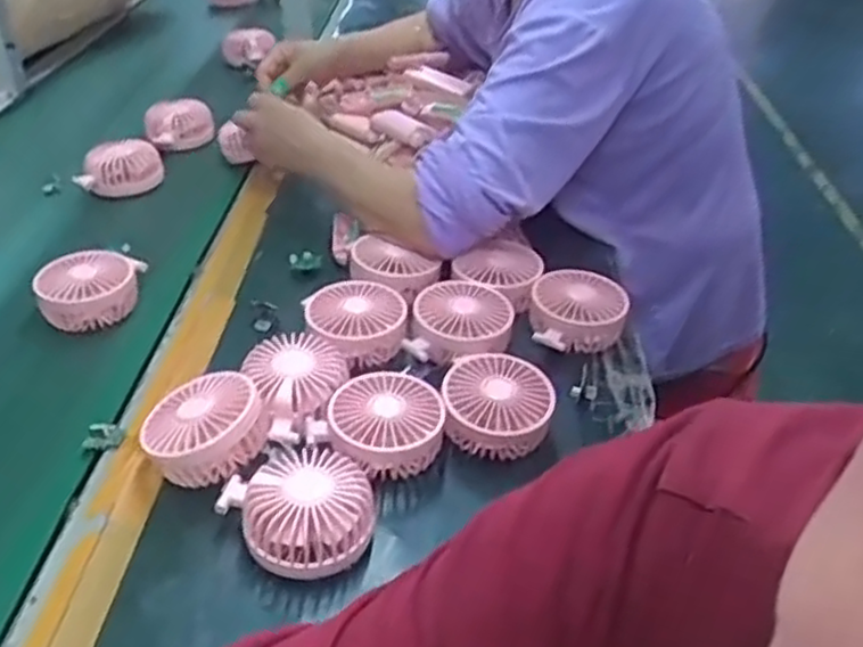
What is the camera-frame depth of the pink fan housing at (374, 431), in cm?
63.8
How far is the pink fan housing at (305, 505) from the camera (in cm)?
56.9
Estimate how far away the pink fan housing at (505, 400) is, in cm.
66.0
